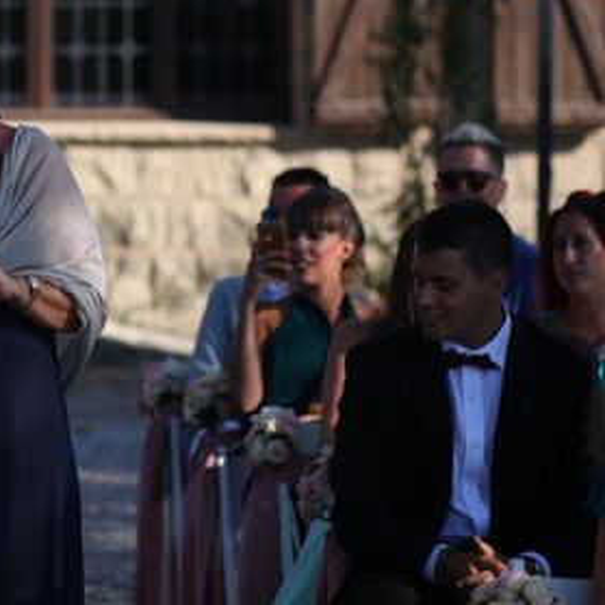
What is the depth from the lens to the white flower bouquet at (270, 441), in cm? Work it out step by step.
Edge pixels: (270, 407), (271, 466)
True size across the view ≈ 14.4 cm
Apparent size = √((271 − 270)² + (466 − 407)²) = 59 px
Focal length ≈ 4110 px
Distance = focal length × true size / apparent size = 4110 × 14.4 / 59 = 1003.1 cm
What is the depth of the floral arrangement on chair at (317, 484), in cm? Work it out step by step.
Edge pixels: (325, 446), (325, 518)
True size across the view ≈ 16.4 cm
Apparent size = 518 − 446 = 72 px
Distance = focal length × true size / apparent size = 4110 × 16.4 / 72 = 936.2 cm
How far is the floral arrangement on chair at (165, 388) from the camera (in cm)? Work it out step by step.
Edge pixels: (167, 357), (167, 407)
True size across the view ≈ 14.2 cm
Apparent size = 407 − 357 = 50 px
Distance = focal length × true size / apparent size = 4110 × 14.2 / 50 = 1167.2 cm
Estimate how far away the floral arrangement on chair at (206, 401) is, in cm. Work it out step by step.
Edge pixels: (205, 373), (205, 428)
True size across the view ≈ 14.7 cm
Apparent size = 428 − 373 = 55 px
Distance = focal length × true size / apparent size = 4110 × 14.7 / 55 = 1098.5 cm
